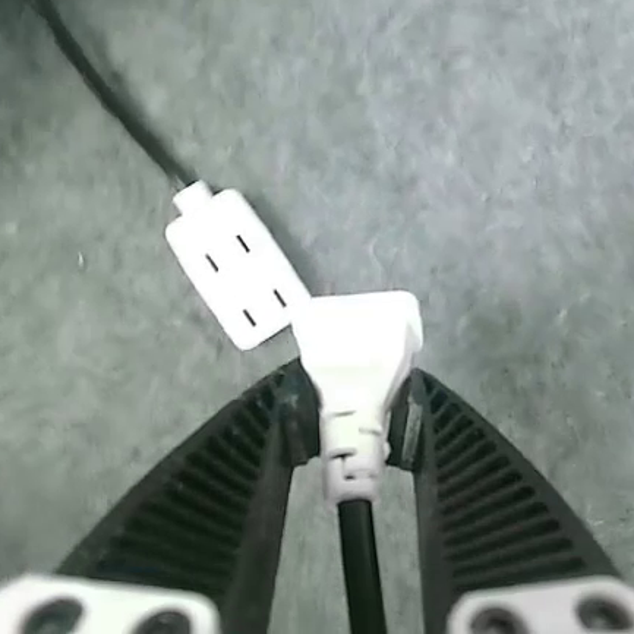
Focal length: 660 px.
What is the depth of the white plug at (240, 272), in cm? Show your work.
Real span ≈ 5.7 cm
Edges: (183, 189), (280, 330)
Span in the image = √((280 - 183)² + (330 - 189)²) = 171 px
Distance from the camera = focal length × real span / span in the image = 660 × 5.7 / 171 = 22.0 cm
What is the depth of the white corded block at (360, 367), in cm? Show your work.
Real span ≈ 3.7 cm
Edges: (354, 295), (373, 498)
Span in the image = √((373 - 354)² + (498 - 295)²) = 204 px
Distance from the camera = focal length × real span / span in the image = 660 × 3.7 / 204 = 12.0 cm
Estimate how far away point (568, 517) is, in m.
0.089
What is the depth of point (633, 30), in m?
0.262
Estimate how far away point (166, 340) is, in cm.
23.3
